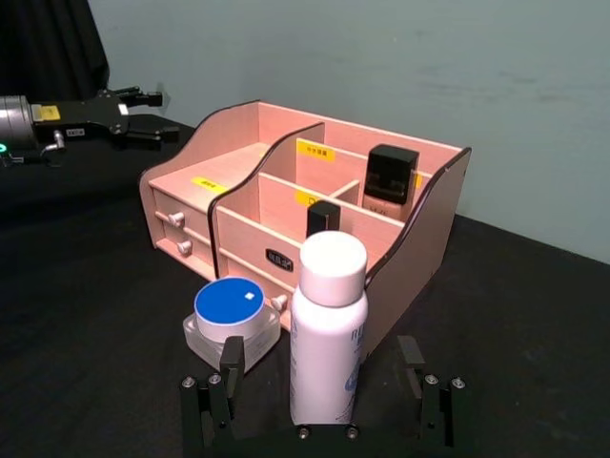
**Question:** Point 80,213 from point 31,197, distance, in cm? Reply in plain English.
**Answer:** The real-world distance between point 80,213 and point 31,197 is approximately 10.1 centimetres.

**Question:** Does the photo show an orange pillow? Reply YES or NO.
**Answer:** NO

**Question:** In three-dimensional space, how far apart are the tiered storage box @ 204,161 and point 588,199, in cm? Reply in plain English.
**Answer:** A string stretched from the tiered storage box @ 204,161 to point 588,199 would measure 45.2 centimetres.

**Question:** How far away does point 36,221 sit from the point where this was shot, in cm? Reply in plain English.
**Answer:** From the look of it, point 36,221 is 48.3 centimetres from the camera.

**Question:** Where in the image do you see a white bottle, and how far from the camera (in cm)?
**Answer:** 327,334, 19.7 centimetres

